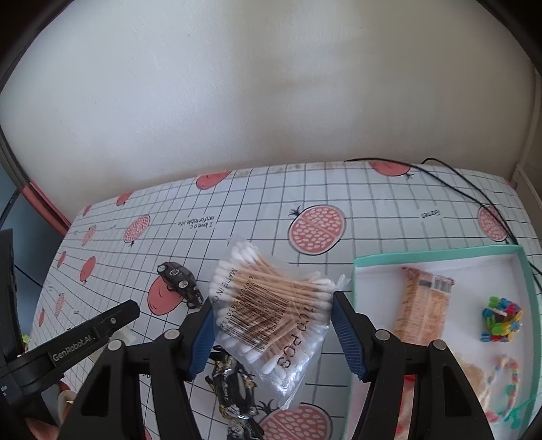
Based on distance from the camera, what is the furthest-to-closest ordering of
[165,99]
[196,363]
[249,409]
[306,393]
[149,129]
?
1. [149,129]
2. [165,99]
3. [306,393]
4. [249,409]
5. [196,363]

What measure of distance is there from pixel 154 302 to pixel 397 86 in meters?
0.460

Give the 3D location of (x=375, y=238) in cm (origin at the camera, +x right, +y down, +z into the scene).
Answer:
(10.6, 0.0, 20.3)

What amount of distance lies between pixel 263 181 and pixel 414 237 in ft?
0.708

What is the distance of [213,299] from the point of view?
0.105 meters

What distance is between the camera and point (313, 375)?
0.473 feet

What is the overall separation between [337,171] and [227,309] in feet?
0.791

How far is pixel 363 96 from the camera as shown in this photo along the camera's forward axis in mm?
246

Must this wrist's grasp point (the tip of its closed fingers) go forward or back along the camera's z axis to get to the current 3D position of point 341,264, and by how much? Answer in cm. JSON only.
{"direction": "forward", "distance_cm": 6.8}

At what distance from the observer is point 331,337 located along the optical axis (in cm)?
16.0

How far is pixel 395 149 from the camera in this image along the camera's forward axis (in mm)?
301

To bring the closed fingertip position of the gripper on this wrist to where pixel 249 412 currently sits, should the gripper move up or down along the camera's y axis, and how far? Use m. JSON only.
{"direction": "down", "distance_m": 0.093}

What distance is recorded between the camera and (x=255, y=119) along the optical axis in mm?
320

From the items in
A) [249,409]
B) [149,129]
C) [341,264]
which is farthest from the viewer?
[149,129]

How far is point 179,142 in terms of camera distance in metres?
0.378

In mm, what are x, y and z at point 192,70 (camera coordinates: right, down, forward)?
(-139, -282, 245)

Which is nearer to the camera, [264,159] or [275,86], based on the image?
[275,86]

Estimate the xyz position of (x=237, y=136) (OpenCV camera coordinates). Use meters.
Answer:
(-0.070, -0.190, 0.354)

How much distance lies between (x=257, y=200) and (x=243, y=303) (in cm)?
19.3

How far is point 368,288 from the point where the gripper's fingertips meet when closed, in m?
0.094

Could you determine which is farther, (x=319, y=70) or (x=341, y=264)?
(x=319, y=70)

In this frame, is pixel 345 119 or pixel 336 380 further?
pixel 345 119

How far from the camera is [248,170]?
1.052 feet

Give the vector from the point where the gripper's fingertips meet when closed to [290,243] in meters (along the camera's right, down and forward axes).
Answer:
(0.016, -0.030, 0.096)

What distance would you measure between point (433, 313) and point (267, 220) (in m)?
0.204

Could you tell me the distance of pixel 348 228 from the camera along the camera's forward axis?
0.218 meters

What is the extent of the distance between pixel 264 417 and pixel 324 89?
0.409m
